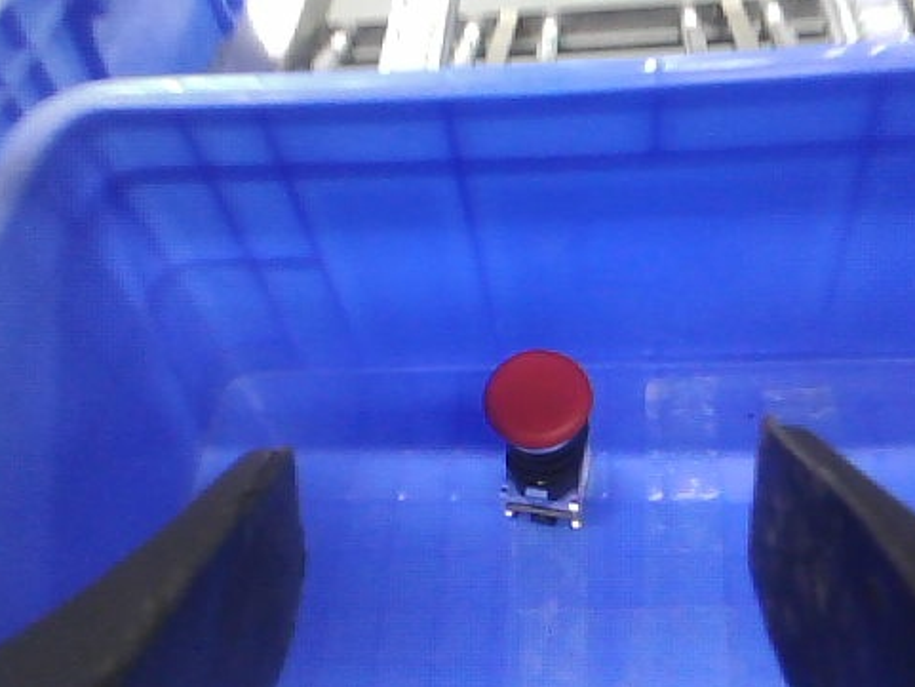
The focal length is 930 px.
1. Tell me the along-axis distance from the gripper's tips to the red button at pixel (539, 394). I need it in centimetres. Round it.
~19 cm.
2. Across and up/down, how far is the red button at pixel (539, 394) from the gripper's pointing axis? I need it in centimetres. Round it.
Right 1 cm, down 9 cm.
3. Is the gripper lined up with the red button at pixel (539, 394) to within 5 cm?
No.
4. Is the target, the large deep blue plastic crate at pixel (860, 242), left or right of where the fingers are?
Right.
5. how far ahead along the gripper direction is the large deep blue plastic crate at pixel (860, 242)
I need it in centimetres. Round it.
~23 cm.
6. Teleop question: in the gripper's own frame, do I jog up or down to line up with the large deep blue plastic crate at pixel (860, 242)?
Down.
